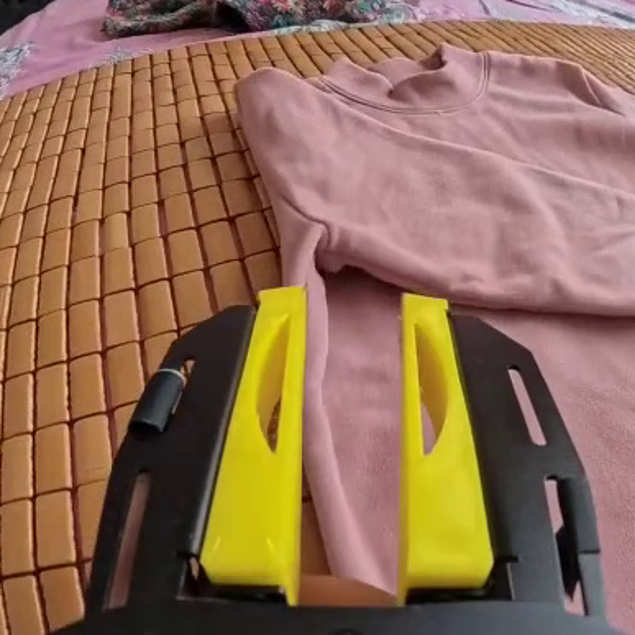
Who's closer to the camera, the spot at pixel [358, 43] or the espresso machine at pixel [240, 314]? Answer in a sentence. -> I can't see the espresso machine here.
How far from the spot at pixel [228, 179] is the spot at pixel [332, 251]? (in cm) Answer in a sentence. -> In the real scene, the spot at pixel [332, 251] and the spot at pixel [228, 179] are separated by 13.1 cm, point to point.
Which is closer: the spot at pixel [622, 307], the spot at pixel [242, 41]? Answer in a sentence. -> Weighing the spot at pixel [622, 307] against the spot at pixel [242, 41] for camera distance, the nearer is the spot at pixel [622, 307].
